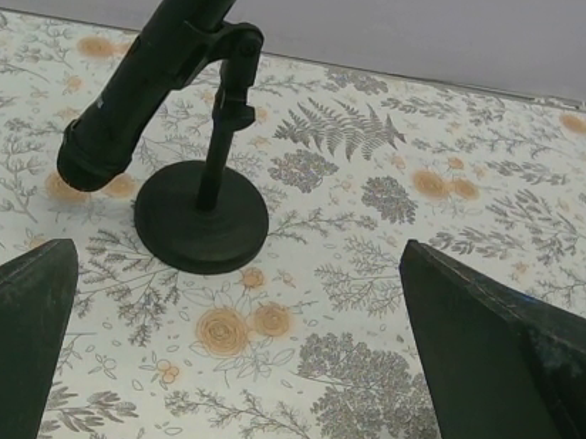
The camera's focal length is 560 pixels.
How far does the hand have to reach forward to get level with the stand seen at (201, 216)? About 19 cm.
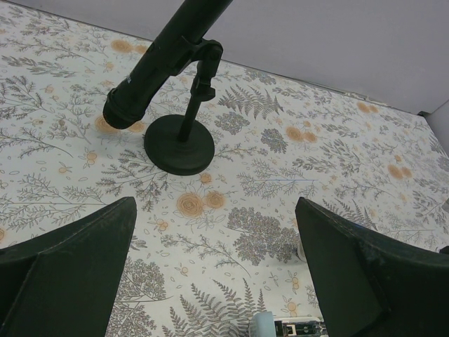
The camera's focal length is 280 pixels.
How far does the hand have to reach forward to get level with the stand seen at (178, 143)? About 23 cm.
